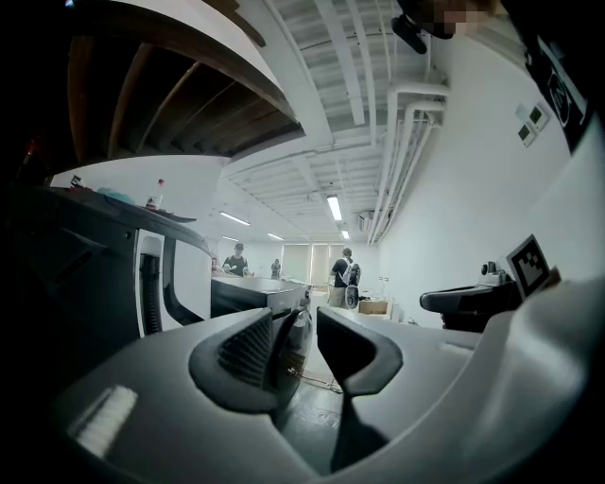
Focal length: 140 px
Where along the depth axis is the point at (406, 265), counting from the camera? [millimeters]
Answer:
~2321 millimeters
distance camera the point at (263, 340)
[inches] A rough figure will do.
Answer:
~4 inches
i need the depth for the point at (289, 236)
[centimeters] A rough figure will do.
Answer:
~533 centimeters
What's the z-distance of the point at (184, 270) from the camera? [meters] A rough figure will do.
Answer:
~0.35 meters
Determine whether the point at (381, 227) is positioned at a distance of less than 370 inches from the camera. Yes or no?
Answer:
yes
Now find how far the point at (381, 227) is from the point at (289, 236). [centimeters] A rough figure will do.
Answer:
~317 centimeters
